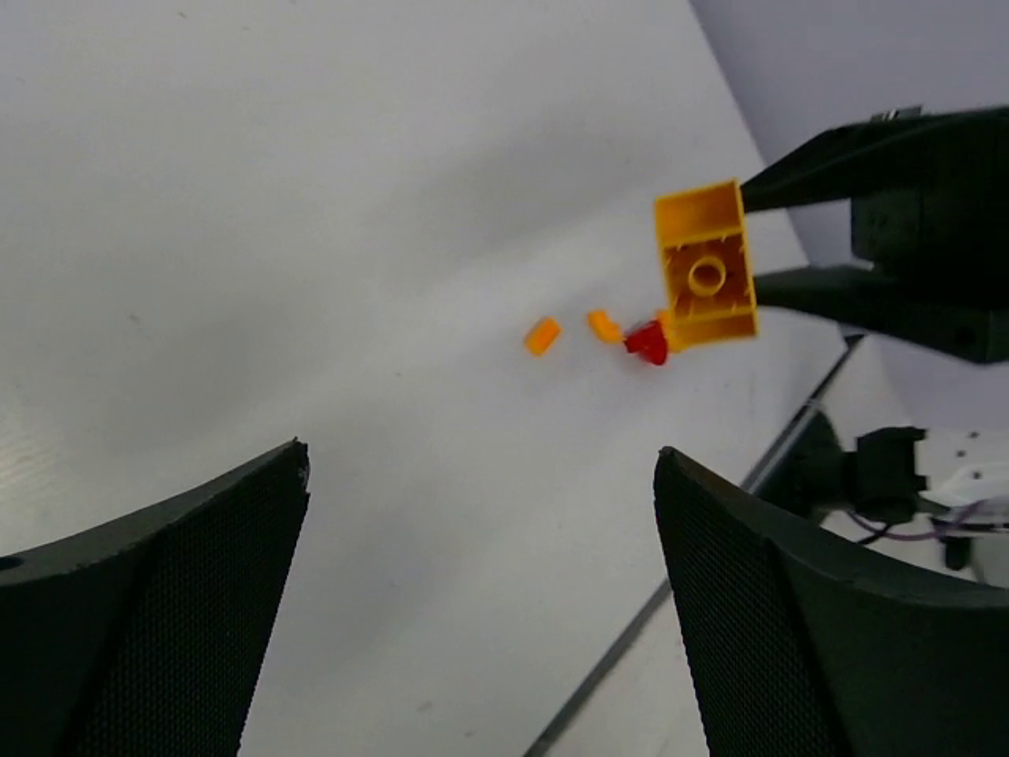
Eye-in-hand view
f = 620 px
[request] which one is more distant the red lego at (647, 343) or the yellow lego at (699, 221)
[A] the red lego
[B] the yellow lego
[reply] A
